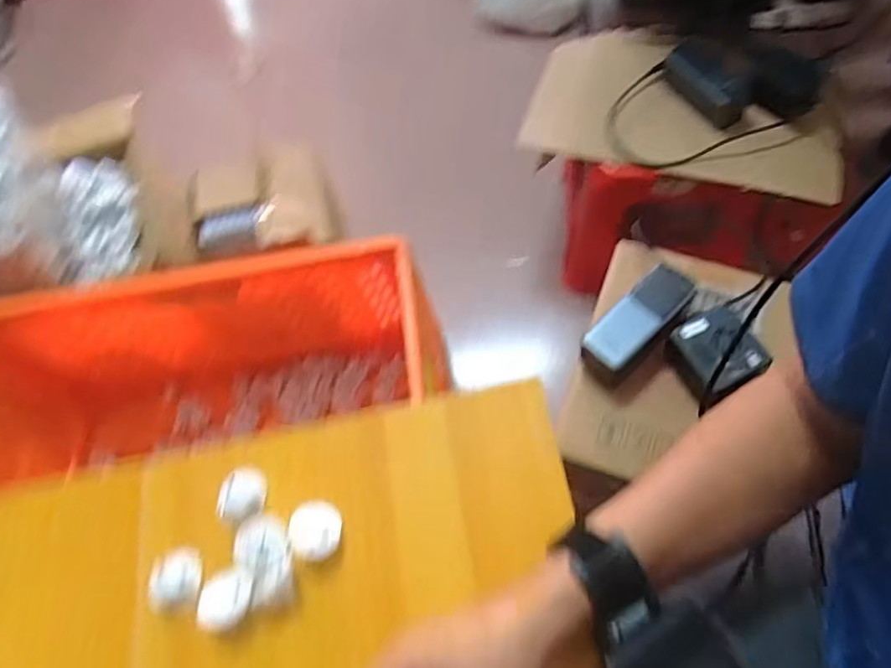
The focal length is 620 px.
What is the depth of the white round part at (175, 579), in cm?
41.0
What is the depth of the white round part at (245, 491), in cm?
43.6
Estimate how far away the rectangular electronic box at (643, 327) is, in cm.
67.4
